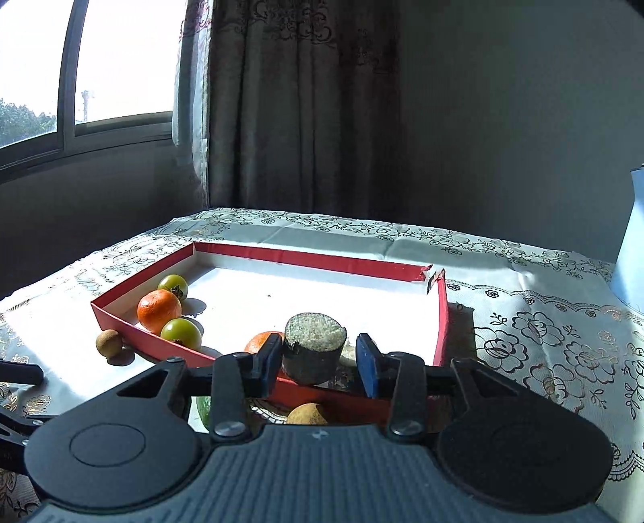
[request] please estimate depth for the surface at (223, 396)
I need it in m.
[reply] 0.07 m.
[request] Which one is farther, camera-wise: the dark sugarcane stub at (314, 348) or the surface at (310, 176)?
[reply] The surface at (310, 176).
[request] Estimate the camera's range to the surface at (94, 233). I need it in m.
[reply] 0.71 m.
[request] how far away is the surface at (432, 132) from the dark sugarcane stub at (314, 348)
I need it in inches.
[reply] 48 in.
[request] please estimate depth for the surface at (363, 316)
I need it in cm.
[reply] 29 cm.
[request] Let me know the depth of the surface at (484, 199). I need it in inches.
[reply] 41 in.
